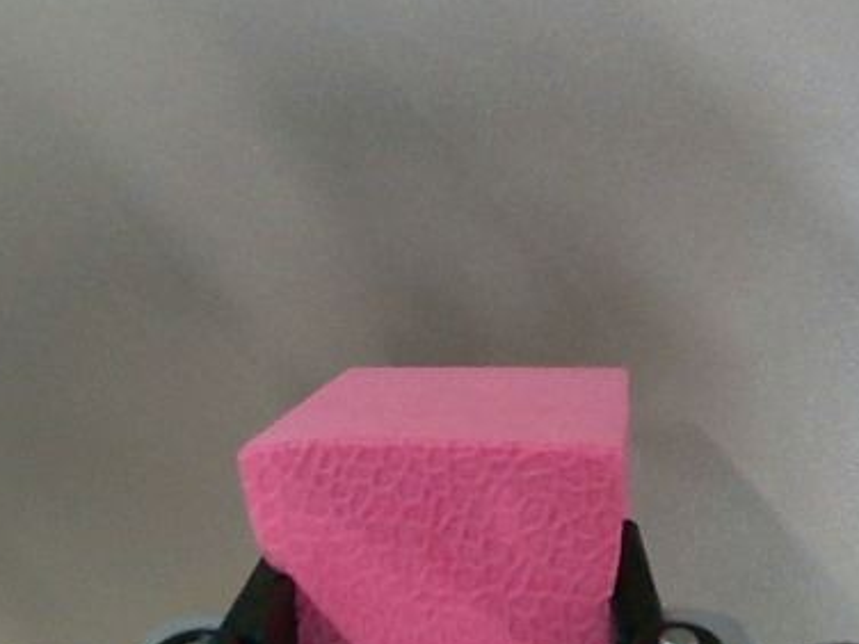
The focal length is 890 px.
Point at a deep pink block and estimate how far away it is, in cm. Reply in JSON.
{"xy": [437, 505], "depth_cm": 13.1}
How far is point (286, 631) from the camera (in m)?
0.131
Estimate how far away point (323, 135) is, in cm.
24.0
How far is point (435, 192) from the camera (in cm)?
23.2
